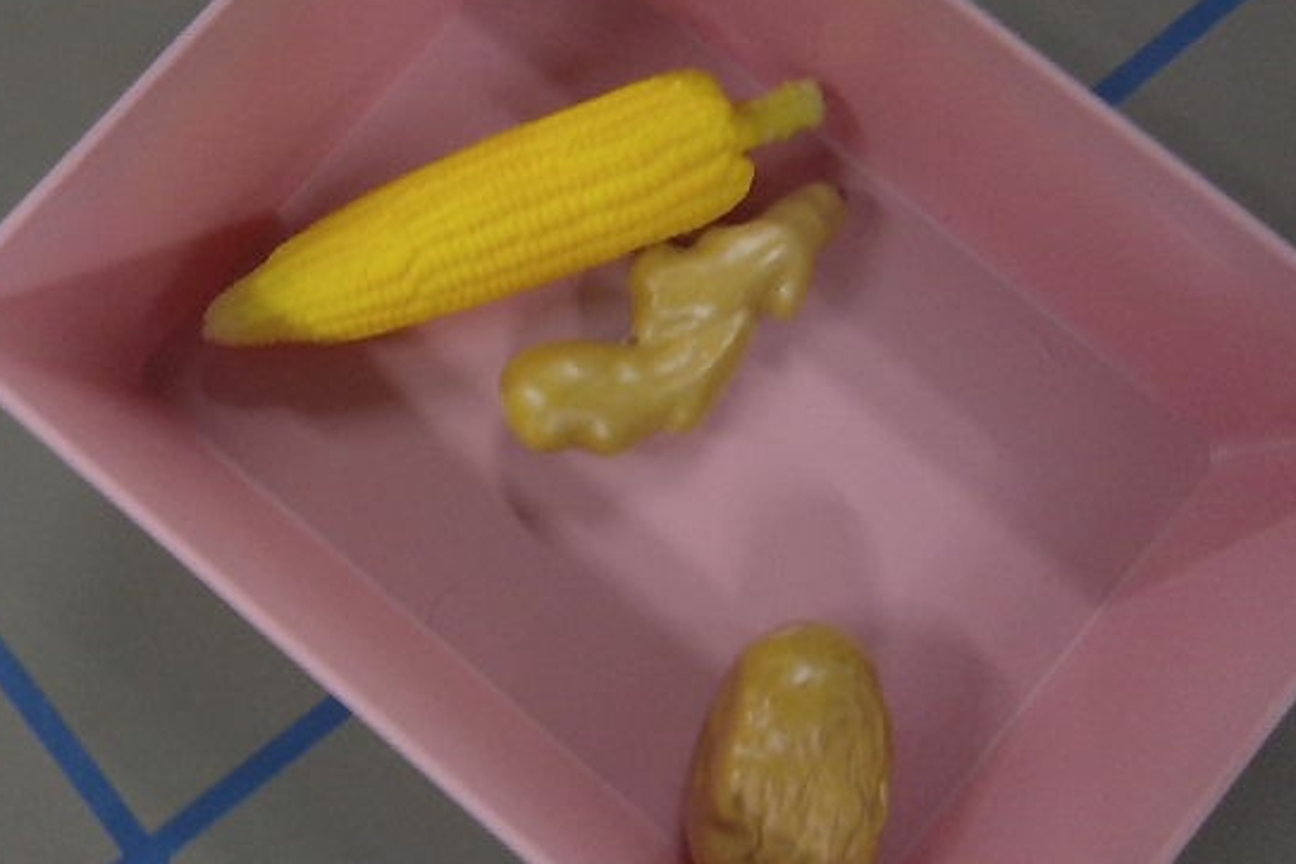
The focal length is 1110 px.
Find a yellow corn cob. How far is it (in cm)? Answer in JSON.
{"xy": [638, 165], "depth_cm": 33.7}
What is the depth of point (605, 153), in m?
0.338
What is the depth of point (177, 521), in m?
0.283
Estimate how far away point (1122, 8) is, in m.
0.396
